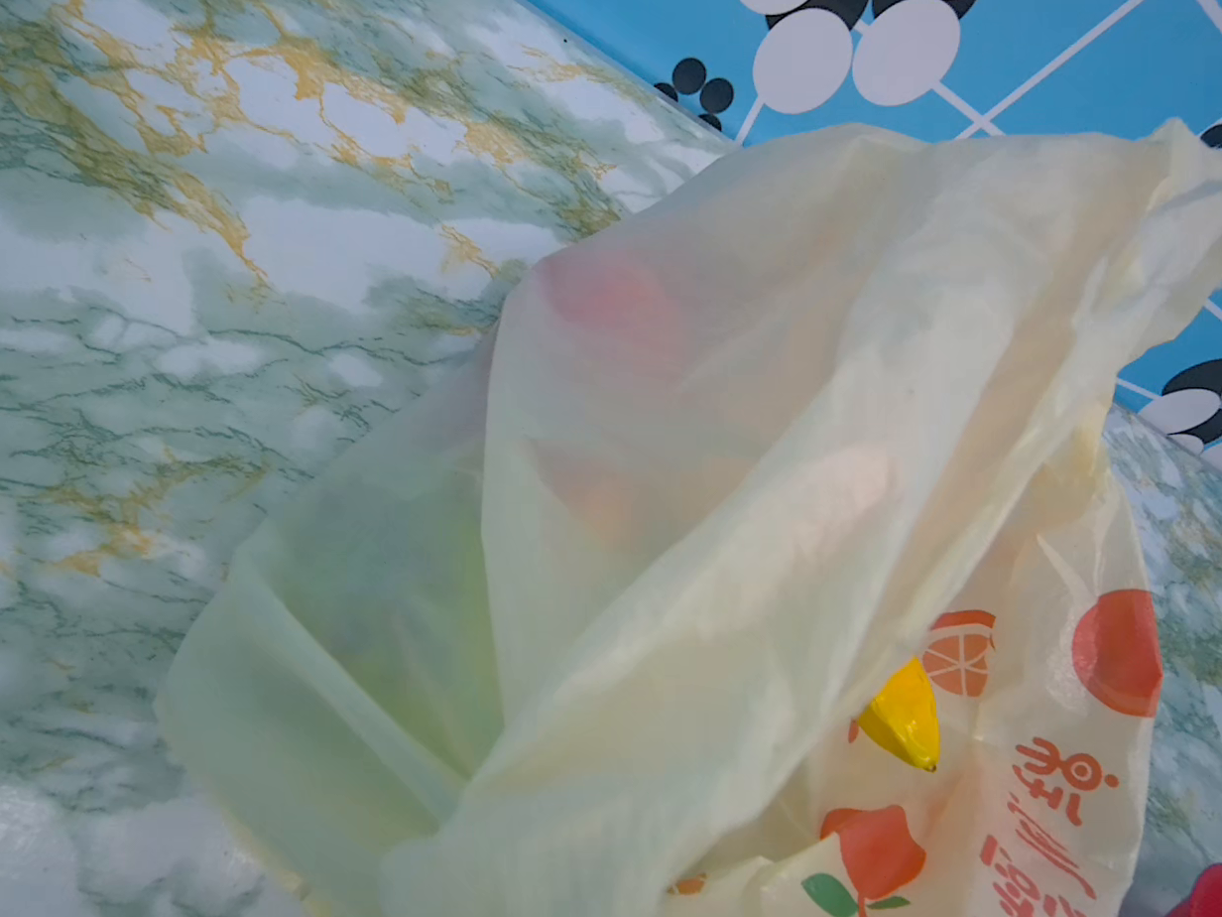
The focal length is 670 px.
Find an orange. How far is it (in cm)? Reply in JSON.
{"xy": [958, 649], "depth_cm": 27.0}
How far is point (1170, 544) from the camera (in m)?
0.48
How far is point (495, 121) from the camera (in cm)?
31.6
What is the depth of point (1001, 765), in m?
0.25
